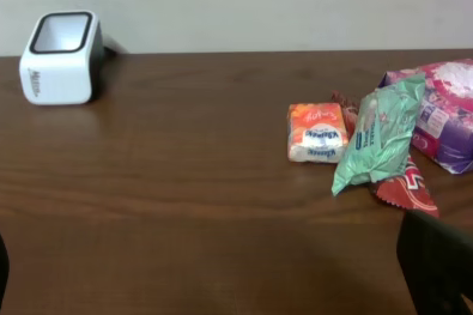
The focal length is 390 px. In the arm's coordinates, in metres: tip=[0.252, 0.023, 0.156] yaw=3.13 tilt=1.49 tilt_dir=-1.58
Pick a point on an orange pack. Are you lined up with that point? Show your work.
Orange pack: pixel (319, 139)
Spot straight below the gripper: below the picture
Error right in the picture: about 0.112 m
Error up in the picture: about 0.240 m
Picture right, in the arm's axes = (cos(yaw), sin(yaw)) = (cos(3.13), sin(3.13)) = (-1.000, 0.012)
Picture up, in the arm's axes = (-sin(yaw), cos(yaw)) = (-0.012, -1.000)
Move = error right * picture right + error up * picture up = 0.112 * (-1.000, 0.012) + 0.240 * (-0.012, -1.000) = (-0.115, -0.239) m
Target = tip + move = (0.252, 0.023) + (-0.115, -0.239) = (0.137, -0.216) m
Length of the move = sqrt((-0.115)^2 + (-0.239)^2) = 0.265 m
Lined up (within 0.02 m)? 0.265 >= 0.02, so no
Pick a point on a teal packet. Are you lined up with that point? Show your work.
Teal packet: pixel (375, 159)
Spot straight below the gripper: below the picture
Error right in the picture: about 0.142 m
Error up in the picture: about 0.189 m
Picture right, in the arm's axes = (cos(yaw), sin(yaw)) = (cos(3.13), sin(3.13)) = (-1.000, 0.012)
Picture up, in the arm's axes = (-sin(yaw), cos(yaw)) = (-0.012, -1.000)
Move = error right * picture right + error up * picture up = 0.142 * (-1.000, 0.012) + 0.189 * (-0.012, -1.000) = (-0.144, -0.187) m
Target = tip + move = (0.252, 0.023) + (-0.144, -0.187) = (0.108, -0.164) m
Length of the move = sqrt((-0.144)^2 + (-0.187)^2) = 0.236 m
Lined up (within 0.02 m)? 0.236 >= 0.02, so no
